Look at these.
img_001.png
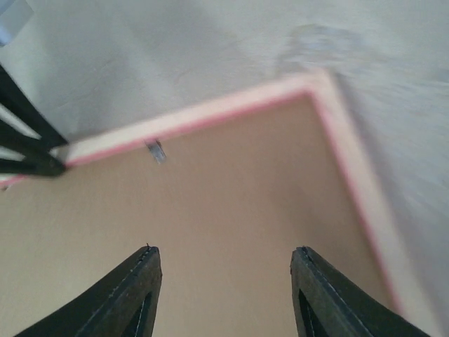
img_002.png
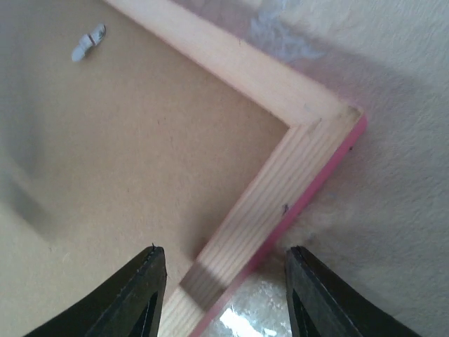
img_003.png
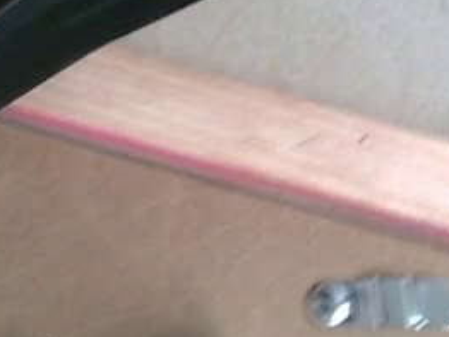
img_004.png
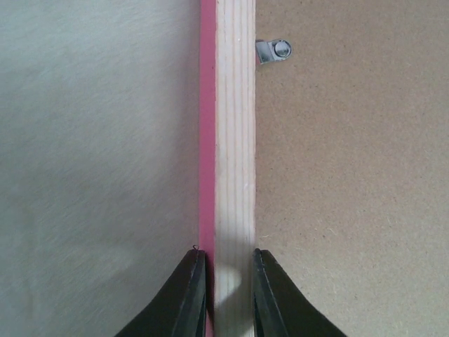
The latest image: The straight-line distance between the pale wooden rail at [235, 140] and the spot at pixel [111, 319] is 7.3 centimetres.
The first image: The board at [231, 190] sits 19.5 centimetres from the camera.
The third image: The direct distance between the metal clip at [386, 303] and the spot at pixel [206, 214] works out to 3.4 centimetres.
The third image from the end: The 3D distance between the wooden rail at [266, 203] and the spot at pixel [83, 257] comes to 11.9 centimetres.
